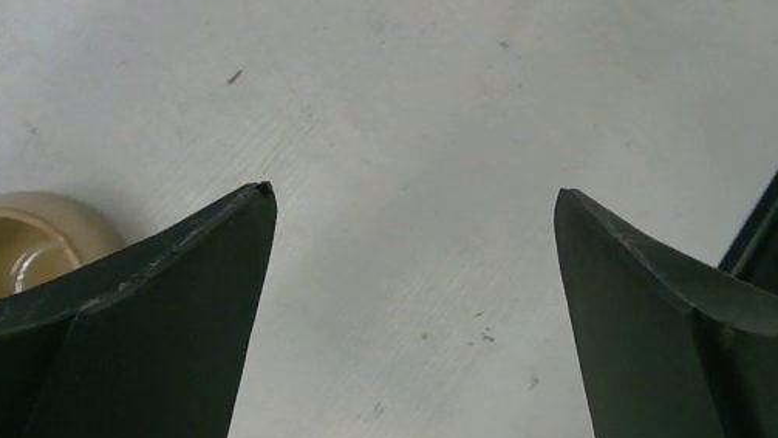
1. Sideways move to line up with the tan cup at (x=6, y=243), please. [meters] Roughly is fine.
left 0.22 m
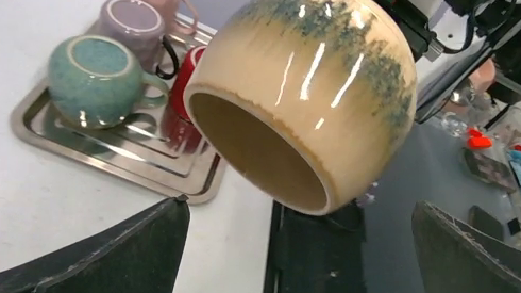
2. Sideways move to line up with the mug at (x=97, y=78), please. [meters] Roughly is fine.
left 0.25 m
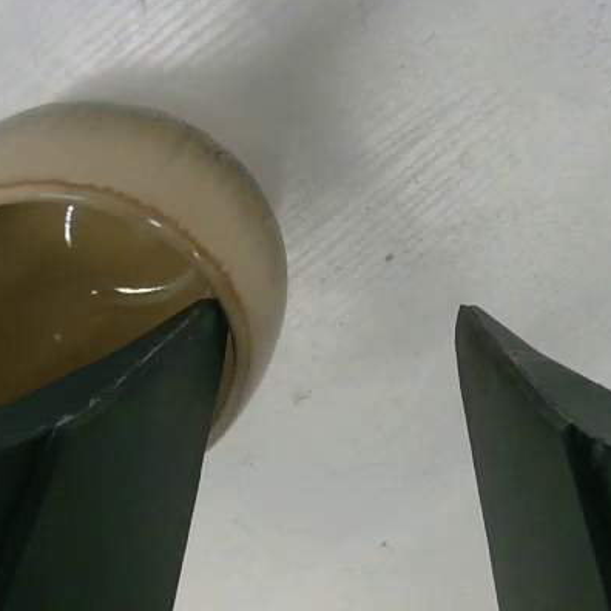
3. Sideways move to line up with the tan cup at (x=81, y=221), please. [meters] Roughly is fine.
left 0.09 m
